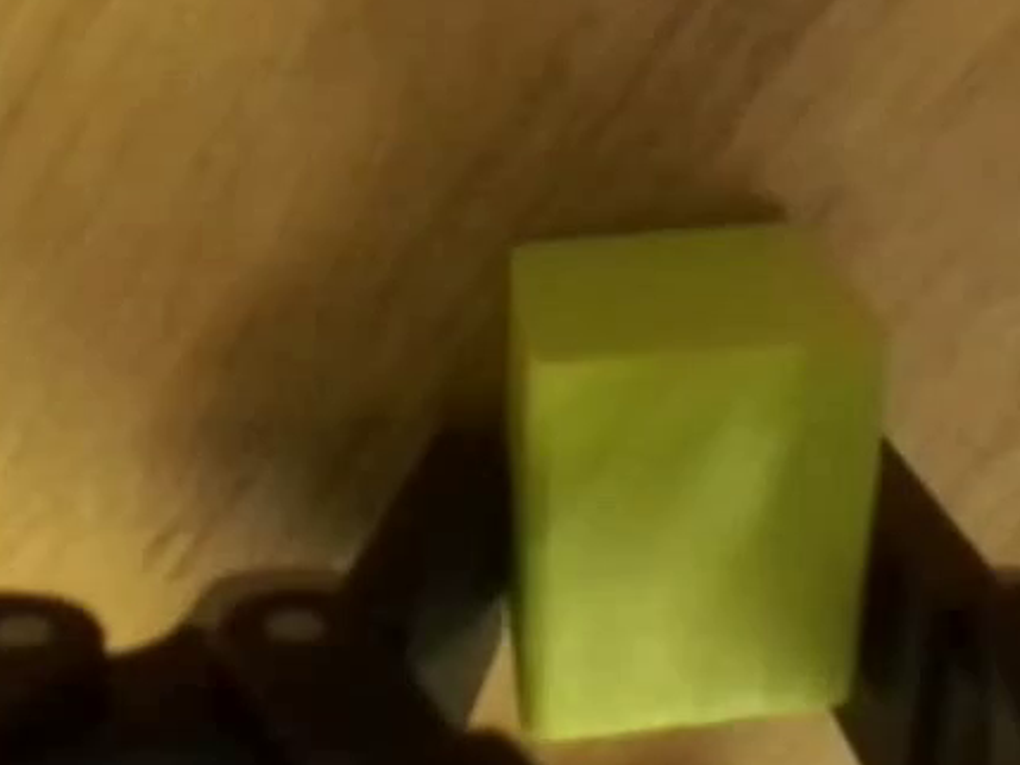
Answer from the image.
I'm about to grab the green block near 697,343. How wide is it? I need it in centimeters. Best guess: 2.8 cm.
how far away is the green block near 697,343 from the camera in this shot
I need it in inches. It's 5.3 in away.
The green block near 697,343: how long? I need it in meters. Best guess, 0.042 m.
